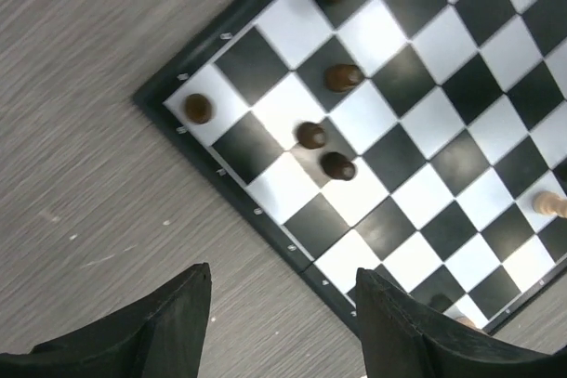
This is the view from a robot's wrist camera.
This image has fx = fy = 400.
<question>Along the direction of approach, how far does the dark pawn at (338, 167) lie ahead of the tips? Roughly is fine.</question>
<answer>About 88mm along the axis.</answer>
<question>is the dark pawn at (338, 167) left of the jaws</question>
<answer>No</answer>
